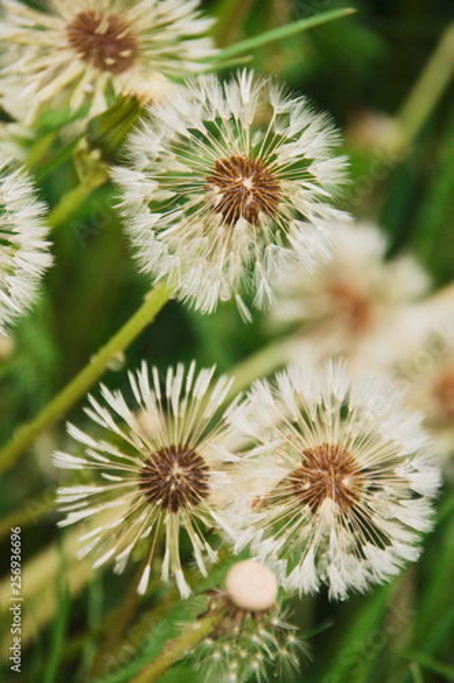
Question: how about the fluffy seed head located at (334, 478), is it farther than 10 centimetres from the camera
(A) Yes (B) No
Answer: (A)

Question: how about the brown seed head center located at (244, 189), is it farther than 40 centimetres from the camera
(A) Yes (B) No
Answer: (B)

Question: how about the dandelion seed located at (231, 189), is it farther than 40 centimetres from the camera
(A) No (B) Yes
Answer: (A)

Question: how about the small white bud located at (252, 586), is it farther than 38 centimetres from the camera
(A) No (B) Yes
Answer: (A)

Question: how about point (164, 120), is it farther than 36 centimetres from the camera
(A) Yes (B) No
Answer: (B)

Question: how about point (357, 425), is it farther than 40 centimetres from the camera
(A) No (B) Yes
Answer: (A)

